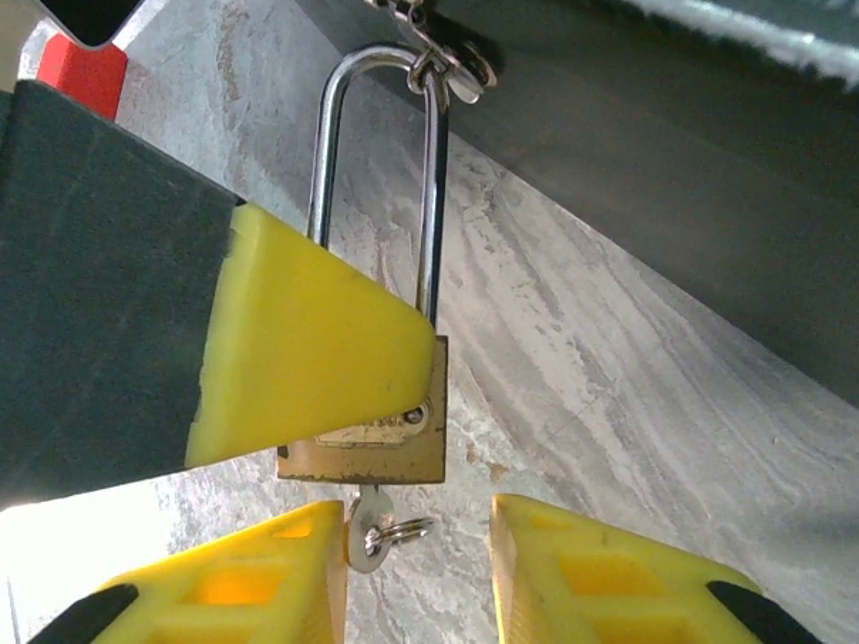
in the image, relative to the red block located at (x=81, y=73), is the small silvery key located at (x=373, y=521) left or right?
=> Right
Which way, closer to the camera or farther from it, must the red block located at (x=81, y=73) be carried to arrive at the brass padlock located at (x=367, y=435)?
=> Closer
Toward the brass padlock located at (x=367, y=435), how far does the small silvery key located at (x=373, y=521) need to go in each camera direction: left/right, up/down, forward/back?
=> Left by 0.1 cm, up by 1.6 cm and back by 0.4 cm
On the screen, to get to the red block located at (x=81, y=73), which vertical direction does the brass padlock located at (x=367, y=435) need to take?
=> Up
